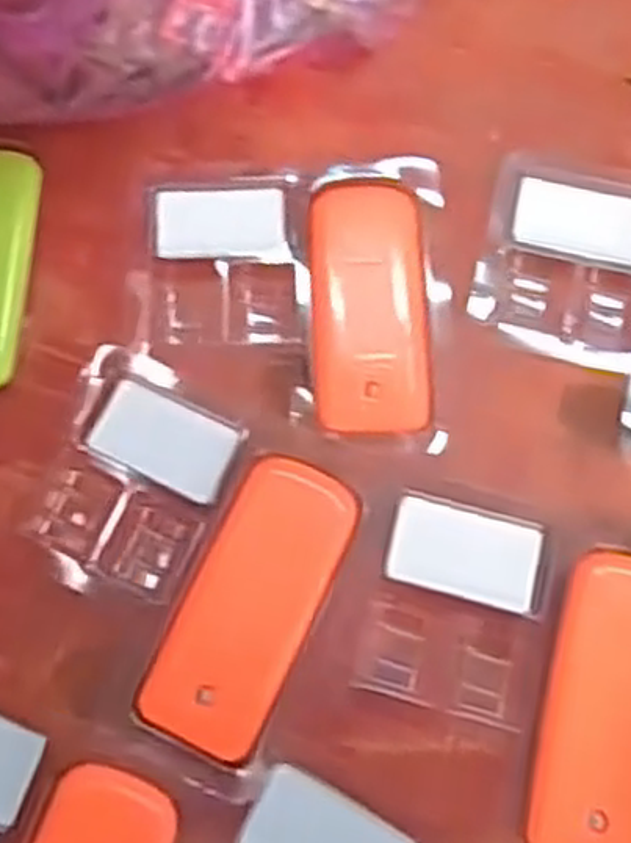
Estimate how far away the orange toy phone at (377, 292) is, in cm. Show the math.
Opposite edges: (363, 179), (372, 437)
Physical size parallel to the image plane: about 10.4 cm
Size in pixels = sqrt((372 - 363)^2 + (437 - 179)^2) = 258 px
Focal length: about 1070 px
Depth = focal length * physical size / size in pixels = 1070 * 10.4 / 258 = 43.1 cm
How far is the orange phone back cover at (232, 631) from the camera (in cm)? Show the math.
Opposite edges: (311, 466), (181, 746)
Physical size parallel to the image plane: about 11.2 cm
Size in pixels = sqrt((311 - 181)^2 + (746 - 466)^2) = 309 px
Depth = focal length * physical size / size in pixels = 1070 * 11.2 / 309 = 38.8 cm
